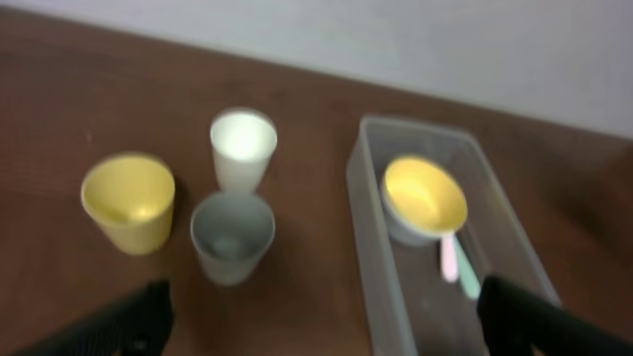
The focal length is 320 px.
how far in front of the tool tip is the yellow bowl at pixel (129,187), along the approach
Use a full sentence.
Only counting the approach direction, the yellow bowl at pixel (129,187) is forward of the fingertip plane by 221 millimetres.
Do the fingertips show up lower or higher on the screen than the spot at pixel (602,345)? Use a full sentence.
In the picture, the fingertips appear higher than the spot at pixel (602,345).
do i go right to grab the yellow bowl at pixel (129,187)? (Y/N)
N
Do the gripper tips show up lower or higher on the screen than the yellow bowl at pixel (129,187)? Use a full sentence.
In the image, the gripper tips appear lower than the yellow bowl at pixel (129,187).
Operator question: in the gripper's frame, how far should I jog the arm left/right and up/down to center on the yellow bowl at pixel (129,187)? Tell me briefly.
Go 196 millimetres to the left and 81 millimetres down.
